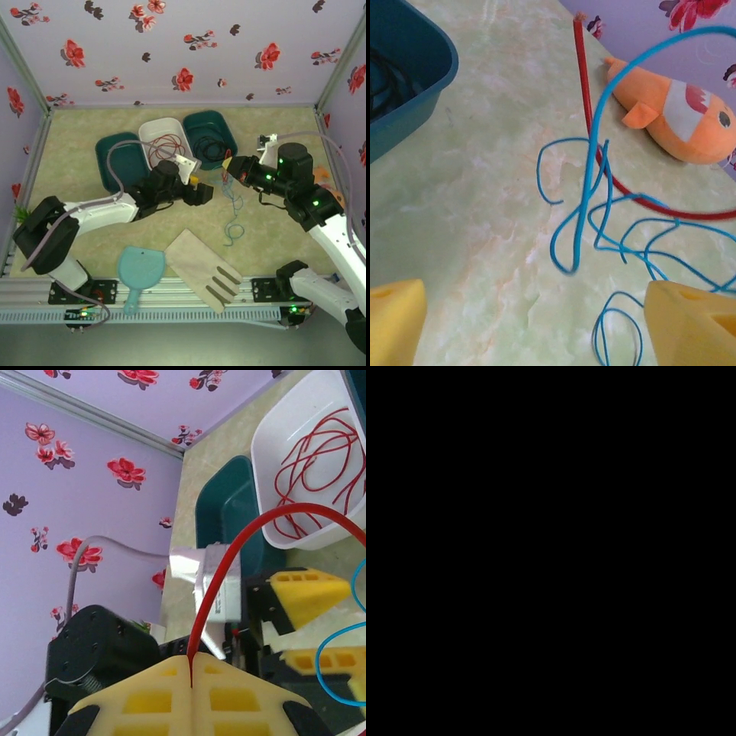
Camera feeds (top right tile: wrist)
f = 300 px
Query: Quick one: depth of the orange plush fish located at <677, 114>?
Result: 15.5 inches
Query: Depth-wise, the spot at pixel <623, 18> or the spot at pixel <653, 172>: which comes first?
Result: The spot at pixel <653, 172>
Query: Need depth of the spot at pixel <691, 134> from the camera.
Result: 15.2 inches
Query: Tell which is farther away: the spot at pixel <645, 243> or the spot at pixel <709, 55>.
Result: The spot at pixel <709, 55>
Query: Which of the spot at pixel <440, 341> and the spot at pixel <705, 100> is at the greater distance from the camera?
Result: The spot at pixel <705, 100>
Query: what's the real distance the orange plush fish located at <677, 114> to the spot at pixel <709, 55>
Result: 8.1 inches
